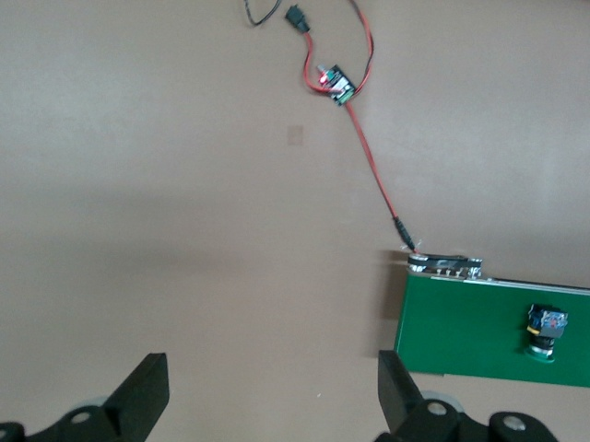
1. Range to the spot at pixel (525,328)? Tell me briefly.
Roughly 20.8 inches from the viewpoint.
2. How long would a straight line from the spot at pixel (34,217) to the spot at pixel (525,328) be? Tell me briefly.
Close to 30.1 inches.
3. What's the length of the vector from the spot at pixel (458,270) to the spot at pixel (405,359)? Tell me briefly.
Looks like 6.2 inches.
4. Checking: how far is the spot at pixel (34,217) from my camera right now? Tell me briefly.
Close to 21.5 inches.
